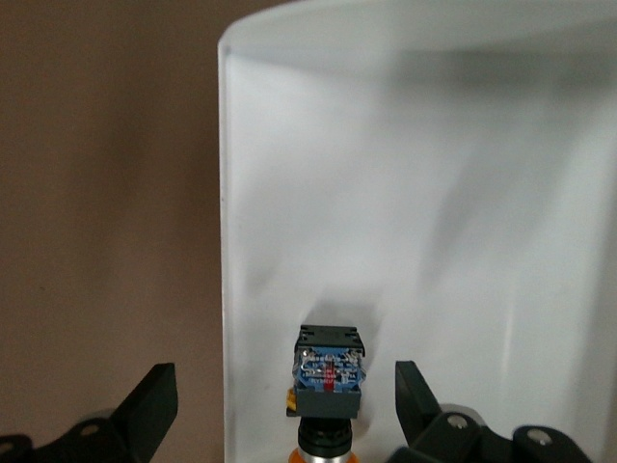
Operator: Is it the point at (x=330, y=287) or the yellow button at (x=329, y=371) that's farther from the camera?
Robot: the point at (x=330, y=287)
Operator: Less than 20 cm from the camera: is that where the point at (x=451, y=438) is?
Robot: yep
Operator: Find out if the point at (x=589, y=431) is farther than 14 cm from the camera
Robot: yep
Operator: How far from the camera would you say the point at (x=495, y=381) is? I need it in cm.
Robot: 23.1 cm
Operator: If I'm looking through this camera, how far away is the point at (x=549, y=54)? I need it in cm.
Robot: 19.7 cm
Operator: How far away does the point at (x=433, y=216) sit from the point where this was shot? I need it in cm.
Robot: 21.3 cm
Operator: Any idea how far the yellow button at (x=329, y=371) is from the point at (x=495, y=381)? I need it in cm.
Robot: 11.6 cm
